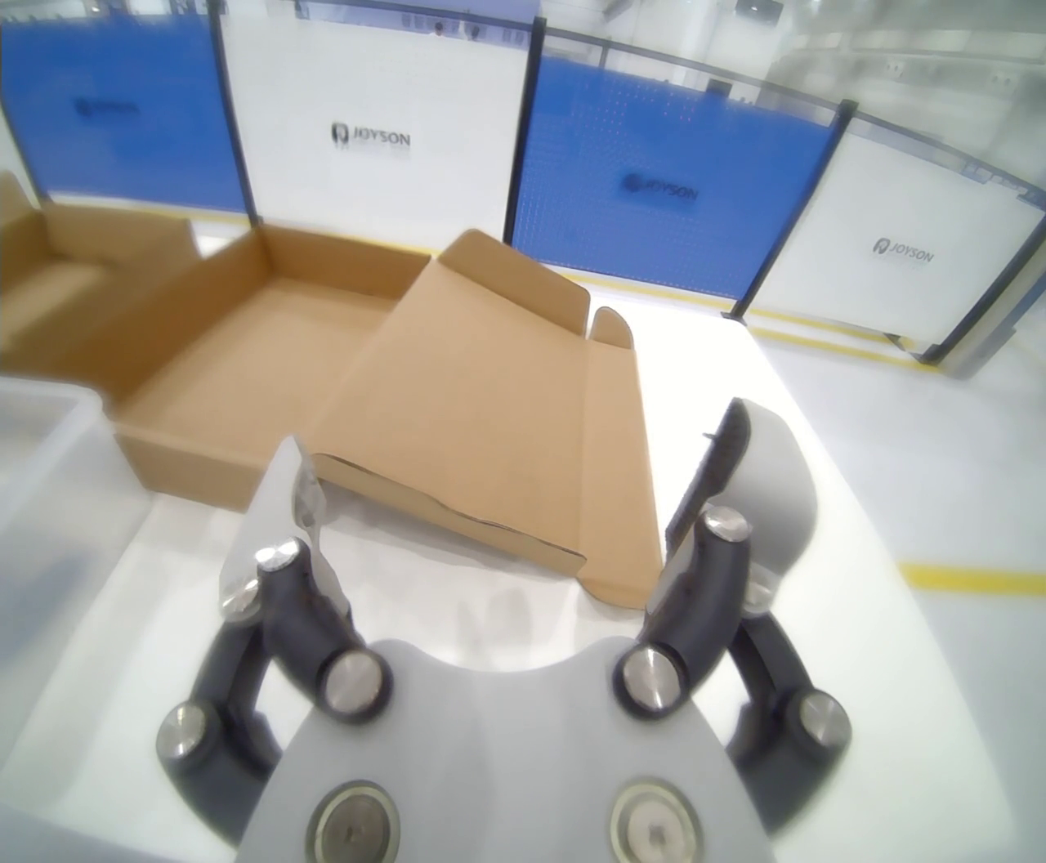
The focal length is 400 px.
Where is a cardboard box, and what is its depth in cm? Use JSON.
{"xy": [462, 400], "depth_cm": 32.4}
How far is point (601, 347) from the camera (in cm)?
47.9
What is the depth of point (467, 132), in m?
1.92
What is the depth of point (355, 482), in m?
0.24
